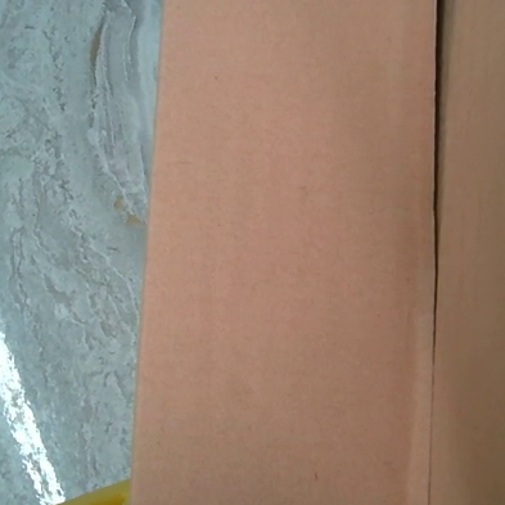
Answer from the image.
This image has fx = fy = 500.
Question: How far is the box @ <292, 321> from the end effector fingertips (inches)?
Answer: 1.8 in.

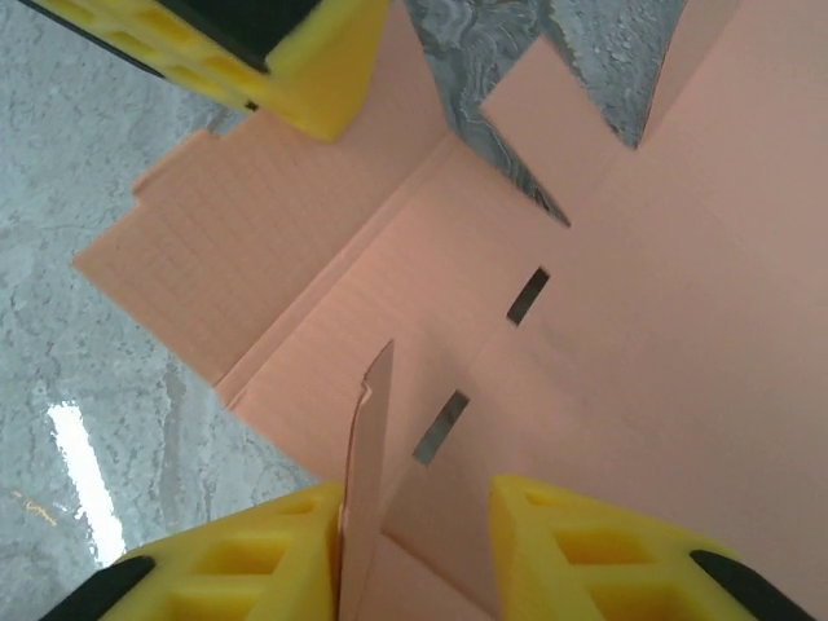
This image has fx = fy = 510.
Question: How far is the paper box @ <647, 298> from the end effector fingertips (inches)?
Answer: 3.9 in.

